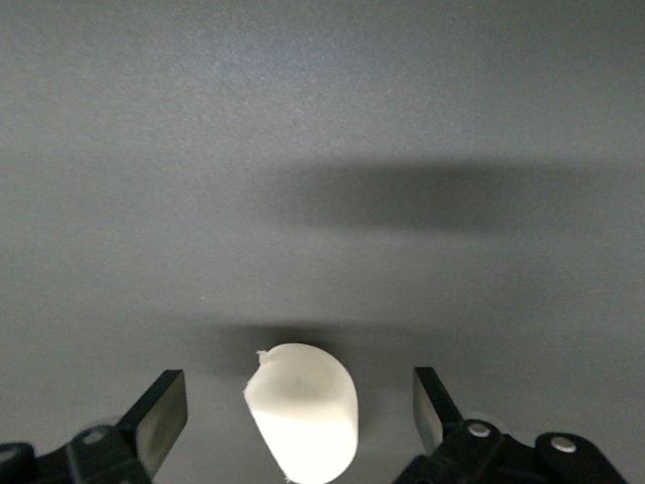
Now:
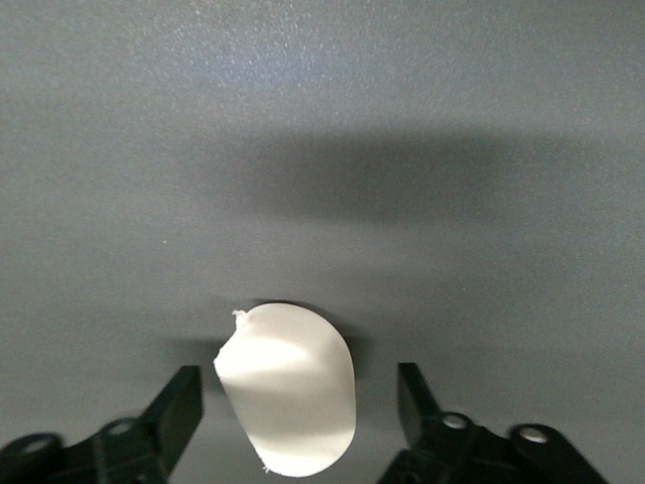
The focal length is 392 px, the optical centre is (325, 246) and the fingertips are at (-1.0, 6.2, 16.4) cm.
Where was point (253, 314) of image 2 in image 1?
[273, 353]
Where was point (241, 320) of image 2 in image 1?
[263, 358]
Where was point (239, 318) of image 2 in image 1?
[261, 356]
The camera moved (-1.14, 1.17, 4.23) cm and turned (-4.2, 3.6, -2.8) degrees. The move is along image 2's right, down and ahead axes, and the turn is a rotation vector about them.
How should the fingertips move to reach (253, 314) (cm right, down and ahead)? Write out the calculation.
Same point in image 1: (273, 353)
Lens distortion: small
Corrected for the turn = (273, 353) rotated by (4.2, -3.6, 2.8) degrees = (244, 320)
Parallax in x = 244 - 253 = -9 px, too small to triangulate
Depth by eye ≈ 15.3 cm
Right of the camera = (x - centre x) * depth / focal length = (253 - 325) * 15.3 / 392 = -2.8 cm
Down from the camera = (y - centre y) * depth / focal length = (314 - 246) * 15.3 / 392 = 2.7 cm
Offset = (right, down, depth) - fingertips = (-2.8, 2.7, 15.3) - (-1.0, 6.2, 16.4) = (-1.8, -3.5, -1.1) cm
Would closing now pinch that exact spot? no
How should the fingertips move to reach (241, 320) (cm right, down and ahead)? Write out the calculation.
Same point in image 1: (263, 358)
Lens distortion: small
Corrected for the turn = (263, 358) rotated by (4.2, -3.6, 2.8) degrees = (234, 325)
Parallax in x = 234 - 241 = -7 px, too small to triangulate
Depth by eye ≈ 14.9 cm
Right of the camera = (x - centre x) * depth / focal length = (241 - 325) * 14.9 / 392 = -3.2 cm
Down from the camera = (y - centre y) * depth / focal length = (320 - 246) * 14.9 / 392 = 2.8 cm
Offset = (right, down, depth) - fingertips = (-3.2, 2.8, 14.9) - (-1.0, 6.2, 16.4) = (-2.2, -3.4, -1.5) cm
Would closing now pinch that exact spot? no
